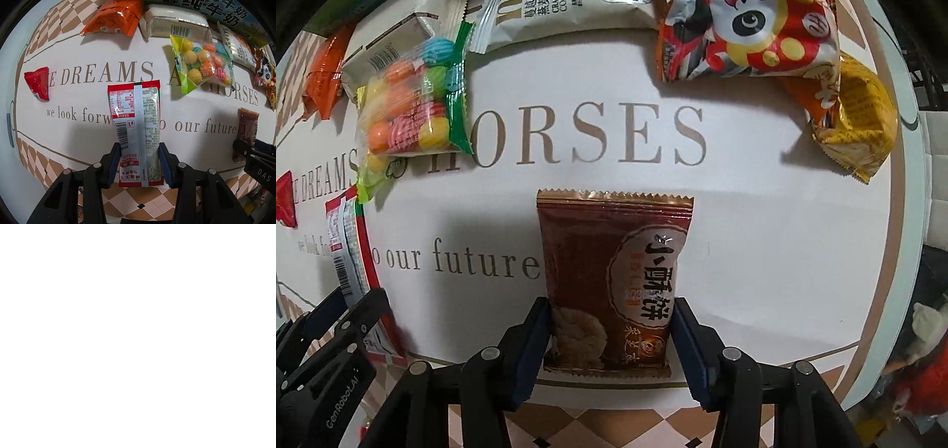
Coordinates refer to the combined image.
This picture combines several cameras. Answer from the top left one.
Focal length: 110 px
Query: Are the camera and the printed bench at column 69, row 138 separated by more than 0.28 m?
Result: No.
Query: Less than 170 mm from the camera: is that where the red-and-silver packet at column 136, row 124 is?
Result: Yes.
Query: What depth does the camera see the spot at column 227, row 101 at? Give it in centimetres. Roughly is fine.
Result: 11 cm.
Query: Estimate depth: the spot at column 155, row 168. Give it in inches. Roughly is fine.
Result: 4 in.
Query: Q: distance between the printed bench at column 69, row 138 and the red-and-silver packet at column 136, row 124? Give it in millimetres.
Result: 103 mm.
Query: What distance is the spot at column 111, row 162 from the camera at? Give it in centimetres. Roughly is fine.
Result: 8 cm.
